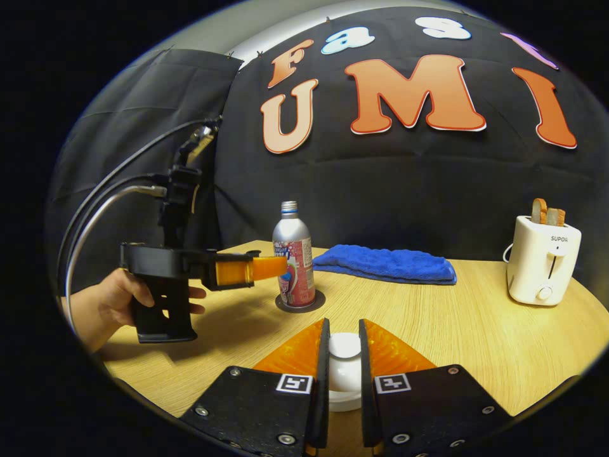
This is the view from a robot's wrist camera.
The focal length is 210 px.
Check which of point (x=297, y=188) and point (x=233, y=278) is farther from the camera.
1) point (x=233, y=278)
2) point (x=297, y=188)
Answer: 2
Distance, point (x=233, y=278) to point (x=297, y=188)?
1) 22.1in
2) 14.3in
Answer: 1
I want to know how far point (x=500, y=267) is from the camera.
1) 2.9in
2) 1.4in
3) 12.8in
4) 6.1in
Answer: 3
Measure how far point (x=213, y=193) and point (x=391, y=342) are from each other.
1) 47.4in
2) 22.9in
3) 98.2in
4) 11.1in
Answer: 1
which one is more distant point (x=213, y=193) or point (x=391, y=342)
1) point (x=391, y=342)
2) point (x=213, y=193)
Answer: 2
